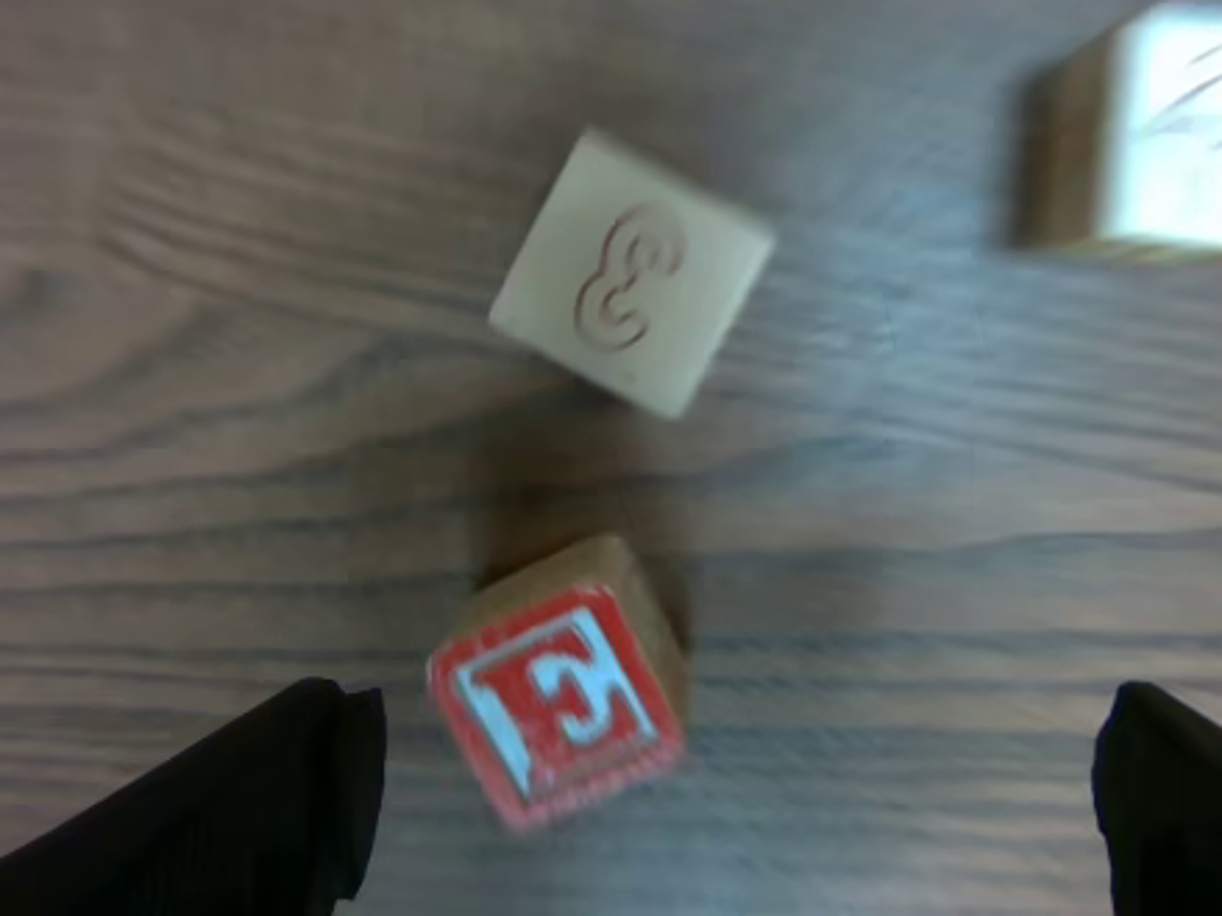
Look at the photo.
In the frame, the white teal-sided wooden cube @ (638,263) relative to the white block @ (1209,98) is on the left.
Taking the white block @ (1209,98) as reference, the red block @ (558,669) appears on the left side in the photo.
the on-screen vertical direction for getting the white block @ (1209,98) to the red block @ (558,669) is down
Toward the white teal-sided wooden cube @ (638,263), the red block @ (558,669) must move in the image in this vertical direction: up.
